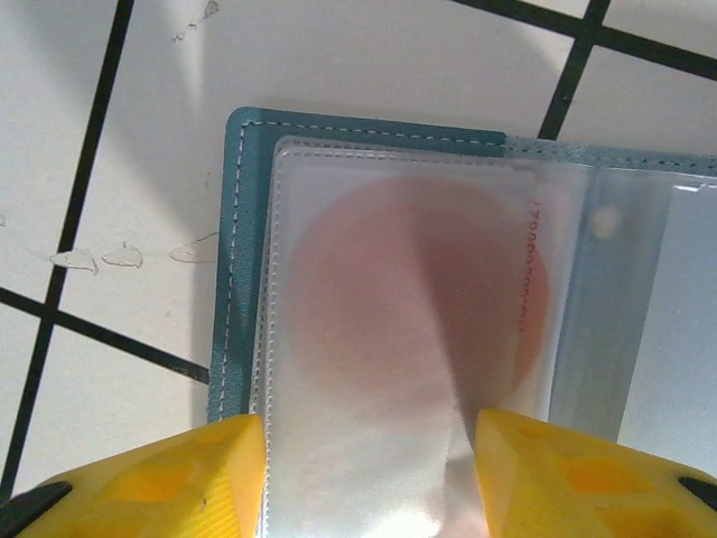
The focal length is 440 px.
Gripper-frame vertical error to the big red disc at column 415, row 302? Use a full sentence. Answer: The TCP, moving up or down in the gripper's own frame to center on the big red disc at column 415, row 302, needs to go 0.023 meters up.
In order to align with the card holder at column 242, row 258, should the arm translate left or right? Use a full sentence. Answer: With respect to the fingers, the card holder at column 242, row 258 is located on the left.
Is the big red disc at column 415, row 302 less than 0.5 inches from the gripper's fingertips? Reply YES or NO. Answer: NO
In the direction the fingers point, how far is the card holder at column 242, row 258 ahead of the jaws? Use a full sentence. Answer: Measured along the approach axis, the fingertips are short of the card holder at column 242, row 258 by 0.025 meters.
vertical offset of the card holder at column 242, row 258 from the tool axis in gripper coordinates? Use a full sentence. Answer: In the gripper's own frame, the vertical correction needed to align with the card holder at column 242, row 258 is 0.030 meters up.
